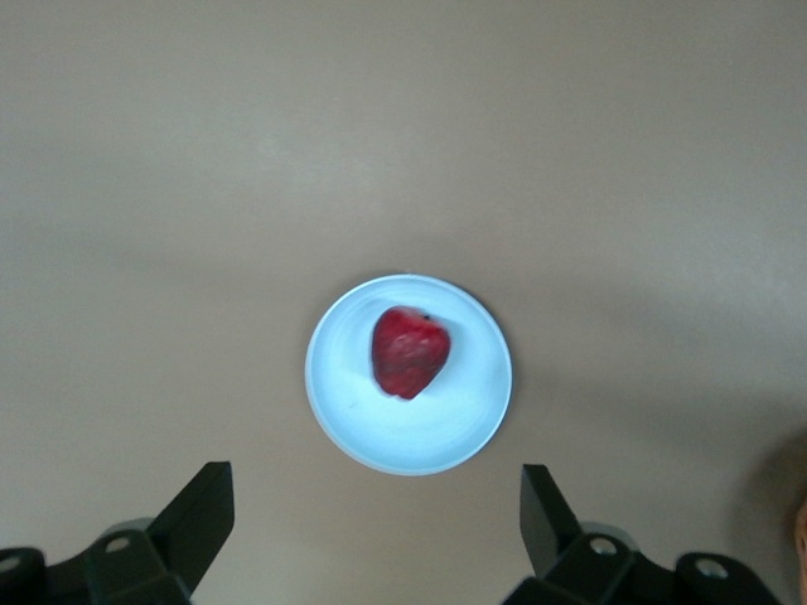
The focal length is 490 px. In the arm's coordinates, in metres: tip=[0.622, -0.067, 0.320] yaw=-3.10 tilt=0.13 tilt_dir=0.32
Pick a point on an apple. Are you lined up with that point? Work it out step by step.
Apple: pixel (410, 347)
Going straight down, the gripper lands at: (432, 343)
Error right in the picture ~ -0.019 m
Error up in the picture ~ -0.002 m
Picture right, in the arm's axes = (cos(yaw), sin(yaw)) = (cos(-3.10), sin(-3.10)) = (-0.999, -0.042)
Picture up, in the arm's axes = (-sin(yaw), cos(yaw)) = (0.042, -0.999)
Move = error right * picture right + error up * picture up = -0.019 * (-0.999, -0.042) + (-0.002) * (0.042, -0.999) = (0.019, 0.003) m
New position = tip + move = (0.622, -0.067) + (0.019, 0.003) = (0.641, -0.064) m
Length of the move = sqrt(0.019**2 + 0.003**2) = 0.019 m
Lined up (within 0.02 m)? 0.019 < 0.02, so yes
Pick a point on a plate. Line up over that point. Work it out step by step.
Plate: pixel (424, 435)
Going straight down, the gripper lands at: (432, 343)
Error right in the picture ~ -0.014 m
Error up in the picture ~ -0.107 m
Picture right, in the arm's axes = (cos(yaw), sin(yaw)) = (cos(-3.10), sin(-3.10)) = (-0.999, -0.042)
Picture up, in the arm's axes = (-sin(yaw), cos(yaw)) = (0.042, -0.999)
Move = error right * picture right + error up * picture up = -0.014 * (-0.999, -0.042) + (-0.107) * (0.042, -0.999) = (0.009, 0.107) m
New position = tip + move = (0.622, -0.067) + (0.009, 0.107) = (0.631, 0.040) m
Length of the move = sqrt(0.009**2 + 0.107**2) = 0.107 m
Lined up already (within 0.02 m)? 0.107 >= 0.02, so no
